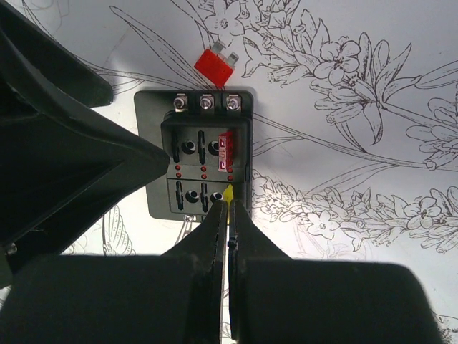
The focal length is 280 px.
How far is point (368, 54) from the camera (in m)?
0.14
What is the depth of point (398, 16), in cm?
13.0
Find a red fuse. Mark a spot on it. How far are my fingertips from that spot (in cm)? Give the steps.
Where the fingertips would meet: at (220, 207), depth ≈ 14.9 cm
Red fuse: at (217, 68), depth ≈ 15.2 cm
Forward = object depth - fingertip depth = 15.2 - 14.9 = 0.3 cm
Right of the fingertips ≈ -0.2 cm
Down from the fingertips ≈ -7.5 cm
Total distance = sqrt(forward^2 + right^2 + down^2) = sqrt(0.3^2 + (-0.2)^2 + (-7.5)^2) = 7.5 cm
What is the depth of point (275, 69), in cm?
14.9
